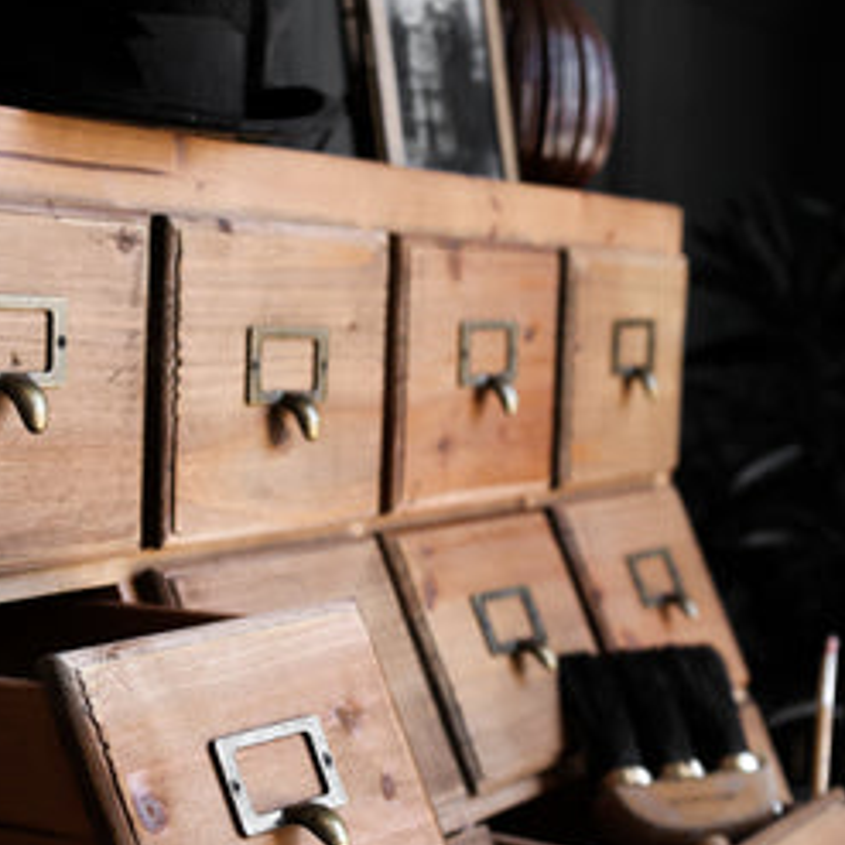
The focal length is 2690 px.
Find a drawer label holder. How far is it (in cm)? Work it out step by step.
Pixel: (285, 812)
Edge pixels: (217, 737), (347, 833)
Size in the image = sqrt((347 - 217)**2 + (833 - 737)**2) = 162 px
Physical size ~ 6.2 cm
Depth = focal length * physical size / size in the image = 2690 * 6.2 / 162 = 103.0 cm
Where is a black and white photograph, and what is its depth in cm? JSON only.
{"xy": [429, 11], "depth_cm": 148.3}
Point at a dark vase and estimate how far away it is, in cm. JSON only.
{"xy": [549, 53], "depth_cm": 157.5}
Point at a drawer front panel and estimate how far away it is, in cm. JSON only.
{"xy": [268, 815], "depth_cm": 102.6}
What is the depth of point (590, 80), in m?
1.590
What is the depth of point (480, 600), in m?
1.408
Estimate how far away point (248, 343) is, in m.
1.239
